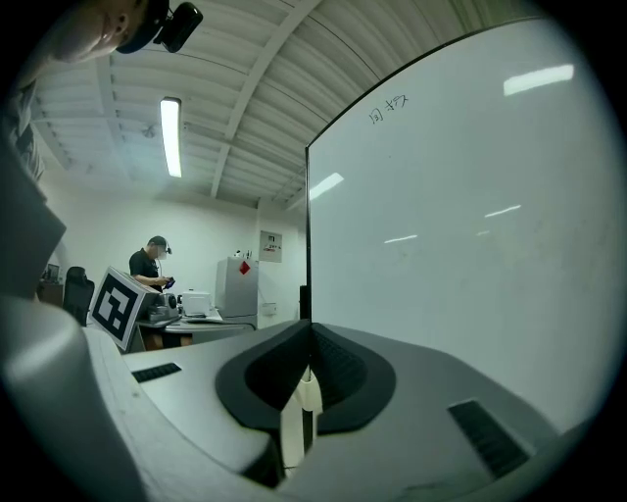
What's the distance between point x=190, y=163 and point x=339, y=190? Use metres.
approx. 2.55 m
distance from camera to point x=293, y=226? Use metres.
approx. 2.99 m
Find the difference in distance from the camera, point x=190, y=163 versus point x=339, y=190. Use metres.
approx. 1.29 m
